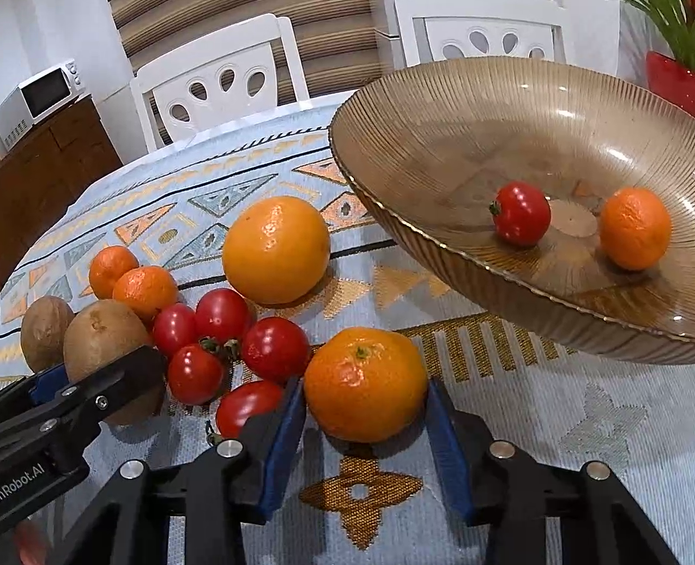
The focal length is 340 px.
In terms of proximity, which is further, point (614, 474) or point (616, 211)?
point (616, 211)

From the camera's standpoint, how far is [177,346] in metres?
0.151

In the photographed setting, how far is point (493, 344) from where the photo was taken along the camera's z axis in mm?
136

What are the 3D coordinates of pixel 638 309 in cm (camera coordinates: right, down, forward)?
(14.6, 1.1, 12.3)

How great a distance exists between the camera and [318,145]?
28.7 cm

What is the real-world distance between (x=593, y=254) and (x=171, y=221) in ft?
1.038

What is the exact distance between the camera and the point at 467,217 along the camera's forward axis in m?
0.190

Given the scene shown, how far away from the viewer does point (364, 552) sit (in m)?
0.090

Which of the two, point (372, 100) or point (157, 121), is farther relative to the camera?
point (157, 121)

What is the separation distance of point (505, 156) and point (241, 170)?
22.9 cm

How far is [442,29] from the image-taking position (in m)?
0.474

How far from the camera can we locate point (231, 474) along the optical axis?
0.068m

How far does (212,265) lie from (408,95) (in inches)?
6.99

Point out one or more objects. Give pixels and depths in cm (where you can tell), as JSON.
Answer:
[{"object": "wooden sideboard", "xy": [23, 183]}, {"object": "green plant", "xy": [682, 34]}, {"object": "small mandarin", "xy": [635, 228], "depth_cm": 11.9}, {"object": "cherry tomato", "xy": [522, 213], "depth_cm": 15.2}, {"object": "amber glass bowl", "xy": [688, 303]}]

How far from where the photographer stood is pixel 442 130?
0.734 ft

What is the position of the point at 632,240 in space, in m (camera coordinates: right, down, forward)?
(0.140, -0.024, 0.121)

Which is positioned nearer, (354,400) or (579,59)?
(354,400)

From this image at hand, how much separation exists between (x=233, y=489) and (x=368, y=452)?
0.066 m
